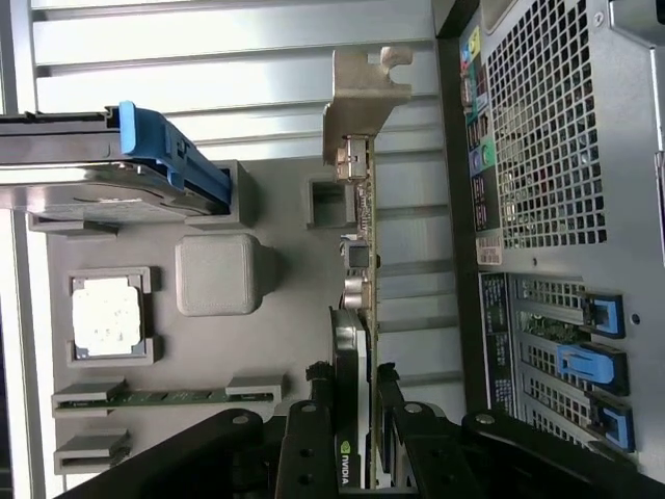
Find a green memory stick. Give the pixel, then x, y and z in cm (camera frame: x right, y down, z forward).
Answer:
[165,395], at (-11.0, 9.4, 27.1)

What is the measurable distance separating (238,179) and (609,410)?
0.21 m

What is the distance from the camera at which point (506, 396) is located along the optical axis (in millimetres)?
273

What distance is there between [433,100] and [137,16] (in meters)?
0.22

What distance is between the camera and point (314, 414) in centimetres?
10.5

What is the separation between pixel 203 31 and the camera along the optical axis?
0.29 m

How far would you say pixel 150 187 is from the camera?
0.517 ft

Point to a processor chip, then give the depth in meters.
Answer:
[106, 317], 0.265 meters

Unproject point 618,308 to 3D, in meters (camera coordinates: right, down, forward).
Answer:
(0.102, 0.019, 0.143)

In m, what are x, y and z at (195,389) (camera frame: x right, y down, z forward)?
(-0.093, 0.093, 0.281)

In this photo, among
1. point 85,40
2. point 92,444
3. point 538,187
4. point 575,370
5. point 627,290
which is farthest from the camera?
point 85,40

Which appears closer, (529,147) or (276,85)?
(529,147)

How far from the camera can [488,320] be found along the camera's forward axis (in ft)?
0.90

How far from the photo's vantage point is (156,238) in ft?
0.93

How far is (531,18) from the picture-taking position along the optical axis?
0.613ft

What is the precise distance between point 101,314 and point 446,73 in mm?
279

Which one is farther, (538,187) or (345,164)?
(538,187)

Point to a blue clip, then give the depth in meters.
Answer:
(177, 152), 0.155 meters

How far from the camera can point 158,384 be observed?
0.28 meters

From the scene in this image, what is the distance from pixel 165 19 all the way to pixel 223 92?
68mm

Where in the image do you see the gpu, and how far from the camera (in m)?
(358, 250), 0.153 m
